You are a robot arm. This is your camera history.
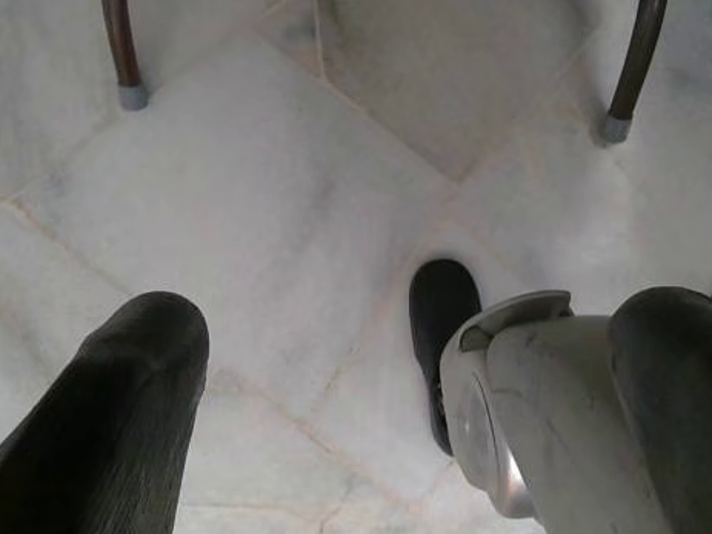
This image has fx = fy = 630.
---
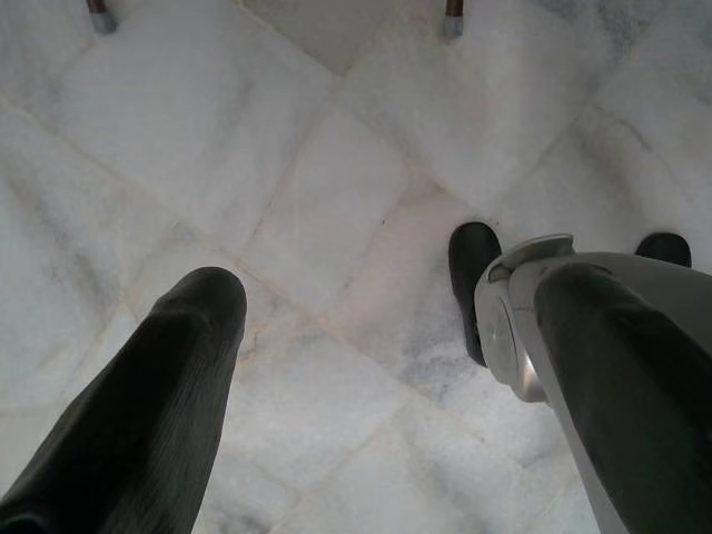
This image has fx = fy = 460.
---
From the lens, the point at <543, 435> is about 60.0 centimeters away.
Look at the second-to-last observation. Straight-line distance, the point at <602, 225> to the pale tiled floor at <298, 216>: 28.0 centimeters.
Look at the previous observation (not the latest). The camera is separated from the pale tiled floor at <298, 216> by 59.0 centimeters.
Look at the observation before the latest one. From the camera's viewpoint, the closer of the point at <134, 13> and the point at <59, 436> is the point at <59, 436>.
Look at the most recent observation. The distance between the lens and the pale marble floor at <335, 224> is 58.6 centimeters.
